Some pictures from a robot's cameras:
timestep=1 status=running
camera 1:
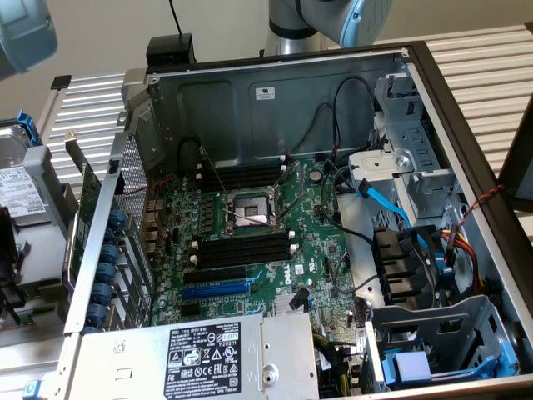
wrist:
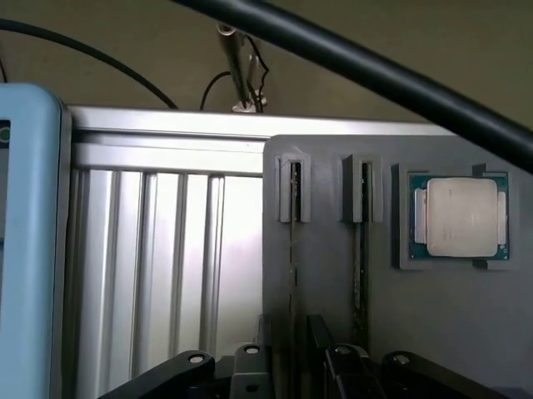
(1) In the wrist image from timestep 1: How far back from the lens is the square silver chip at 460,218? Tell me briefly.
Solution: It's roughly 7 inches from the lens.
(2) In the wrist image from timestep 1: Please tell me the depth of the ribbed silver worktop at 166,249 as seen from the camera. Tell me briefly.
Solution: It's roughly 8 inches from the lens.
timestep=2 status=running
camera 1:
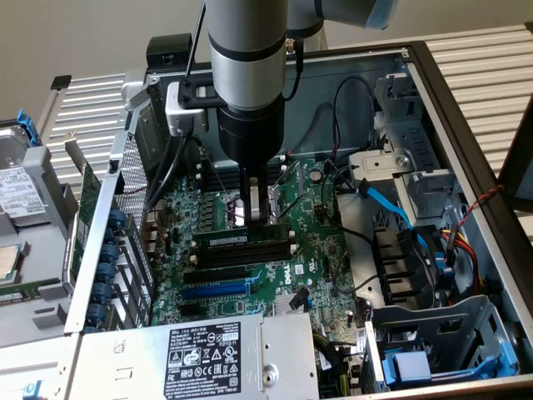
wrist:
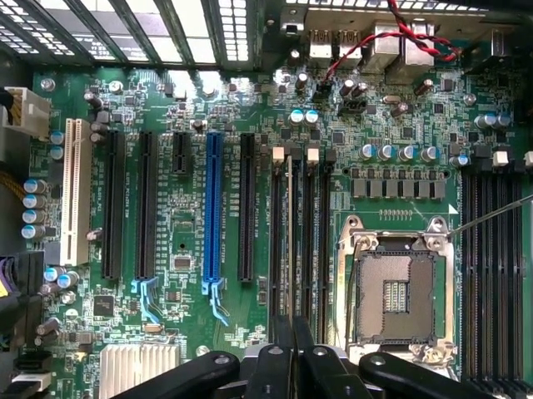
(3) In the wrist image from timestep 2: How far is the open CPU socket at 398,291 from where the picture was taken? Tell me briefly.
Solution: Its depth is about 8 inches.
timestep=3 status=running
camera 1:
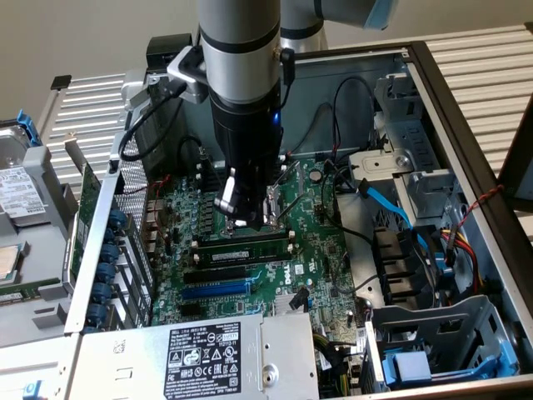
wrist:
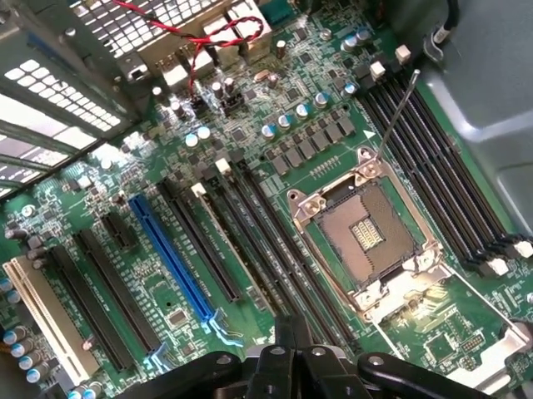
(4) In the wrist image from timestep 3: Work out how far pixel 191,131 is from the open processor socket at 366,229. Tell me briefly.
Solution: Roughly 5 inches in a straight line.
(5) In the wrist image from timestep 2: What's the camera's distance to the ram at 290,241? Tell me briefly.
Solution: It's 8 inches away.
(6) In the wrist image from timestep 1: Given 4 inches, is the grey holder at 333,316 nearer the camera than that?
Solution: no
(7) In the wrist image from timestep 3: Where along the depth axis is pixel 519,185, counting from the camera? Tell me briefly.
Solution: Depth: 8 inches.
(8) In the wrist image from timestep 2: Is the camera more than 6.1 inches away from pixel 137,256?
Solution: yes
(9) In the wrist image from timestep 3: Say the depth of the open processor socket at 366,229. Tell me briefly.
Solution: Around 9 inches.
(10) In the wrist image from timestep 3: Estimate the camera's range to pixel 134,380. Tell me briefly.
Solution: It's roughly 8 inches from the lens.
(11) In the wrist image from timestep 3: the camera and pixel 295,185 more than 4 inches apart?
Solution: yes
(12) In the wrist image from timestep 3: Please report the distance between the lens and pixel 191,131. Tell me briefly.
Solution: Its depth is about 9 inches.
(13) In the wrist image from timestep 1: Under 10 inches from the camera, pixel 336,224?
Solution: yes
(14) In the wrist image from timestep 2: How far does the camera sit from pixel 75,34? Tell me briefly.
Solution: Close to 7 inches.
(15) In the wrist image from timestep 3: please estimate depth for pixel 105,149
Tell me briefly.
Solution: 8 inches.
